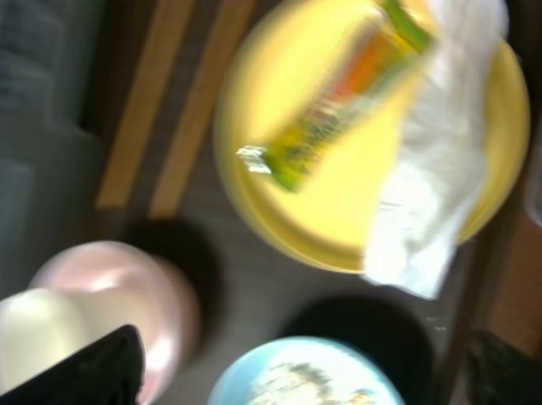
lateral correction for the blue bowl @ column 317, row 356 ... right
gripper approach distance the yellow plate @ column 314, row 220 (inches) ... 6.7
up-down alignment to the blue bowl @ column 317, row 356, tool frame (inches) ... down 4.6
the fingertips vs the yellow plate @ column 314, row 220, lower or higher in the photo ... lower
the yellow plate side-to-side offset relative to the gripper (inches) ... right 0.4
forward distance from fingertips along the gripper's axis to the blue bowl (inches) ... 4.9
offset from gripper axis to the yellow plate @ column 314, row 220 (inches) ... right 0.4 and down 1.7
